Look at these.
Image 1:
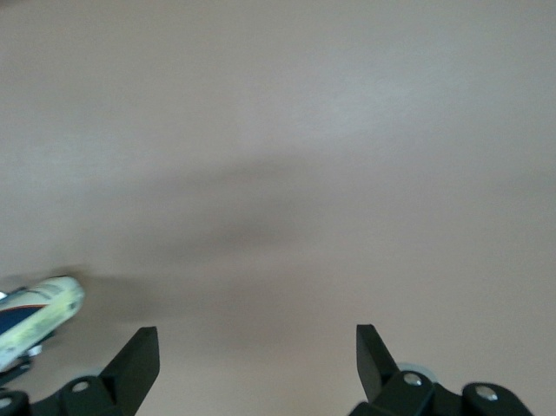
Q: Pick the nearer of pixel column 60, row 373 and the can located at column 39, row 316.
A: the can located at column 39, row 316
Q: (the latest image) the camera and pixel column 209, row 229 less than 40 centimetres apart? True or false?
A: false
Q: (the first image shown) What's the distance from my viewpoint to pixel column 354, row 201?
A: roughly 52.7 centimetres
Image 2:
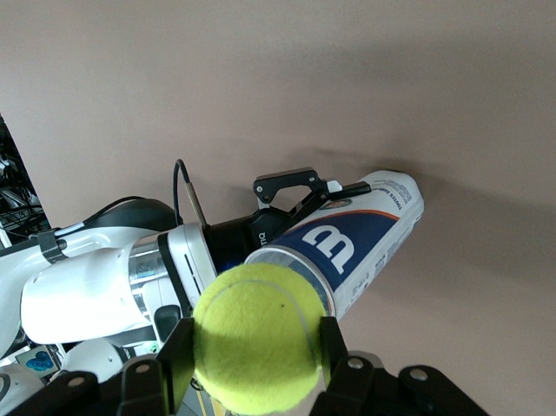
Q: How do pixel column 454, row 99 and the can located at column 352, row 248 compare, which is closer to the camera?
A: the can located at column 352, row 248
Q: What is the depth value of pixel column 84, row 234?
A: roughly 38.0 centimetres
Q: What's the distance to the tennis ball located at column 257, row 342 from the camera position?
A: roughly 13.9 centimetres
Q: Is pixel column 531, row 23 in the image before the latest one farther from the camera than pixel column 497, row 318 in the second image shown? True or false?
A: true
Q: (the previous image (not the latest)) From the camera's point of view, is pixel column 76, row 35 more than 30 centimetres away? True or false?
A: true
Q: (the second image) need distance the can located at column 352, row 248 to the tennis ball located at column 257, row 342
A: roughly 11.3 centimetres
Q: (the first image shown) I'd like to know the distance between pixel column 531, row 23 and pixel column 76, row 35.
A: roughly 65.0 centimetres
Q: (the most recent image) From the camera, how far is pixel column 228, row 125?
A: roughly 48.2 centimetres
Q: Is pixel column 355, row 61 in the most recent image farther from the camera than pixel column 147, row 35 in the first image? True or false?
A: false
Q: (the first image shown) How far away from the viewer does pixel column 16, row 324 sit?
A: roughly 45.2 centimetres
